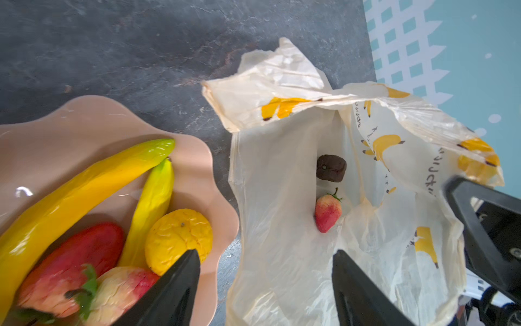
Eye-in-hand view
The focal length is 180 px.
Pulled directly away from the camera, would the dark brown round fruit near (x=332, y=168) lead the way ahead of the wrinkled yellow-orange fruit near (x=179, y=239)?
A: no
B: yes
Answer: B: yes
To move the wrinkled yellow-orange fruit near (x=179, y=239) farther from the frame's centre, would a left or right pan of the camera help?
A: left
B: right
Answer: B: right
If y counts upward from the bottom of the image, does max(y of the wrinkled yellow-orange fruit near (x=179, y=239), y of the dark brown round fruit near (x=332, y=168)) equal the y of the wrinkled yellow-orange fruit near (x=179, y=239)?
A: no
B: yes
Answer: A: no
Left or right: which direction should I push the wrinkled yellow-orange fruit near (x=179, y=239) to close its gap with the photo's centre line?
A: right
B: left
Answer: A: right
